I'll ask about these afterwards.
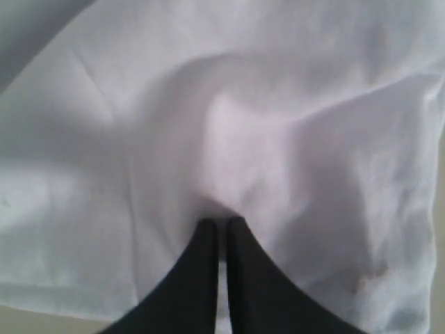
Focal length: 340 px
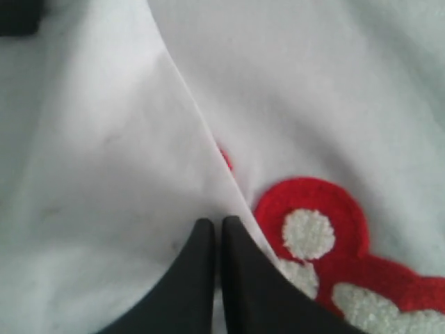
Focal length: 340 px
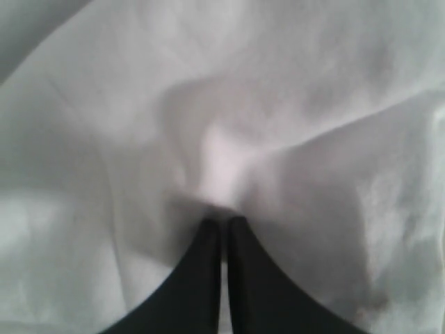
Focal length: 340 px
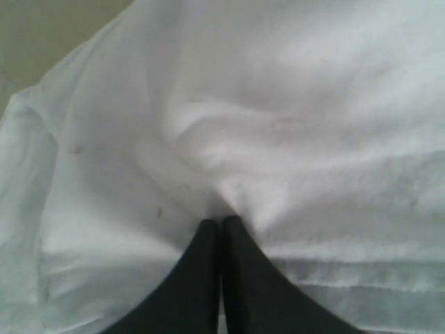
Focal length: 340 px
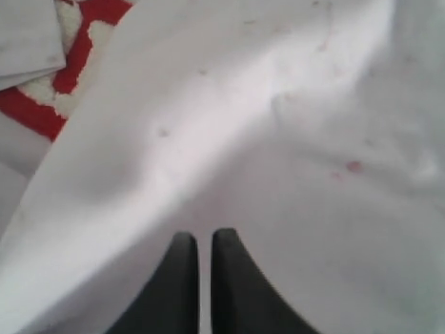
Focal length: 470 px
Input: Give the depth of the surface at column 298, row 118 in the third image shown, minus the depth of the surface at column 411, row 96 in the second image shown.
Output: -21 millimeters
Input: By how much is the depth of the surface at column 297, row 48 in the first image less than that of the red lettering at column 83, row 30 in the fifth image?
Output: 73 millimeters
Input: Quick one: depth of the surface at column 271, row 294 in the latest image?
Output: 88 millimeters
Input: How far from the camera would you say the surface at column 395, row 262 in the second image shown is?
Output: 128 millimeters
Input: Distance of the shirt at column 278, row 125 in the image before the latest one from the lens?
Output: 113 millimeters
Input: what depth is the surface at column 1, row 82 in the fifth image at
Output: 196 millimeters
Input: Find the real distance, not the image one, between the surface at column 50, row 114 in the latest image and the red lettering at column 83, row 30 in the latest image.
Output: 38 millimeters
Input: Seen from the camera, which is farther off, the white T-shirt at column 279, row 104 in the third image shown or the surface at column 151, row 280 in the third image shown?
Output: the surface at column 151, row 280 in the third image shown
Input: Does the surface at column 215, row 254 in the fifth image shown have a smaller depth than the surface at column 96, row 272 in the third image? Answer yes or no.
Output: yes
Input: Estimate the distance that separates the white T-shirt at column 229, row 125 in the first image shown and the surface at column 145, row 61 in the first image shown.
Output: 37 millimeters
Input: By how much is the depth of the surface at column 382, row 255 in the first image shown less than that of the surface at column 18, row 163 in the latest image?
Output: 70 millimeters
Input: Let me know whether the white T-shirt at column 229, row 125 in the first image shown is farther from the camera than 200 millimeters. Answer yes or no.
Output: no
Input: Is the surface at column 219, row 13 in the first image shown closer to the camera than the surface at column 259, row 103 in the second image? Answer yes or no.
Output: yes
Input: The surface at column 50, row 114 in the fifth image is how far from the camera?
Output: 195 millimeters
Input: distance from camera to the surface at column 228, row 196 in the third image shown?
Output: 118 millimeters
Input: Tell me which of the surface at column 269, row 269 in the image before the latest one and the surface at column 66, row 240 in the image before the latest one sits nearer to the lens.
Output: the surface at column 269, row 269 in the image before the latest one
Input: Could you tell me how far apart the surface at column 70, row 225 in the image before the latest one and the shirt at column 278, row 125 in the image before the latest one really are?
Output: 84 millimeters
